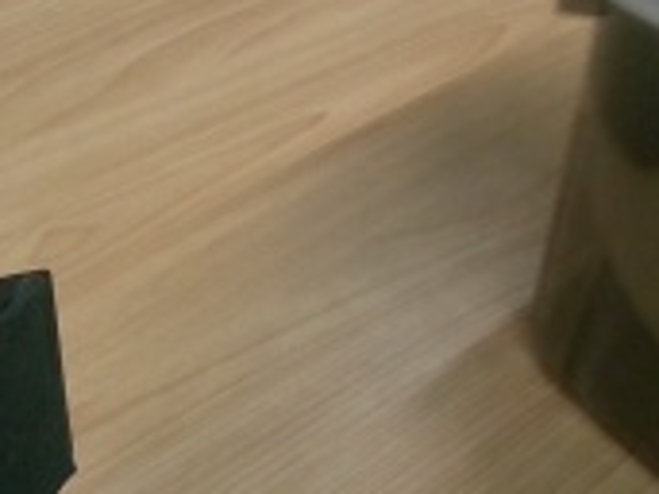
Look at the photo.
Q1. How far is the surface at (541, 156) located from the surface at (310, 295)?
A1. 10.6 centimeters

Q2. Need depth of the surface at (175, 113) from the camera.
A2. 30.0 centimeters

Q3. depth of the surface at (541, 156)
A3. 29.7 centimeters

